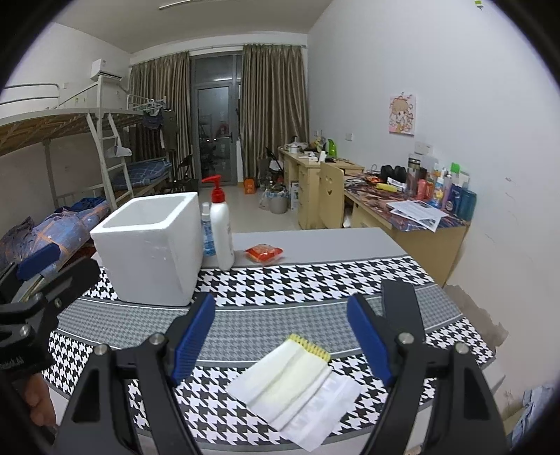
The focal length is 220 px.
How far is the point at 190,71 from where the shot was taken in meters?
2.73

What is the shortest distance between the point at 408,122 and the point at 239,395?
5.366 feet

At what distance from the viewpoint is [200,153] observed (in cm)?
360.0

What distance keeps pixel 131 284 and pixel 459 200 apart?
4.231ft

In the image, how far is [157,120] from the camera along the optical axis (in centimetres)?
226.7

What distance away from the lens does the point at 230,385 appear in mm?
220

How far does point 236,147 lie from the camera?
3647 millimetres

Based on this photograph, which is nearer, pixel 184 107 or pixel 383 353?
pixel 383 353

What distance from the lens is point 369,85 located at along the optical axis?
4.791ft

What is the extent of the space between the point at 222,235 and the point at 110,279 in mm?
250

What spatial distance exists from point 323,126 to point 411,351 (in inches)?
126.35

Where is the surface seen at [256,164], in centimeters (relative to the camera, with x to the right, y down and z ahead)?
(-42.1, -131.2, 364.5)

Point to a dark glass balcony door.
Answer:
[215, 133]

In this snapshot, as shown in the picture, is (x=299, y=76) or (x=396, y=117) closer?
(x=396, y=117)

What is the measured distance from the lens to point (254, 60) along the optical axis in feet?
9.06

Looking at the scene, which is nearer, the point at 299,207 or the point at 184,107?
the point at 299,207

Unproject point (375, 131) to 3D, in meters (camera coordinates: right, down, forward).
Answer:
(0.822, -0.925, 1.564)

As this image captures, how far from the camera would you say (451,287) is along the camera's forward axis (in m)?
0.91
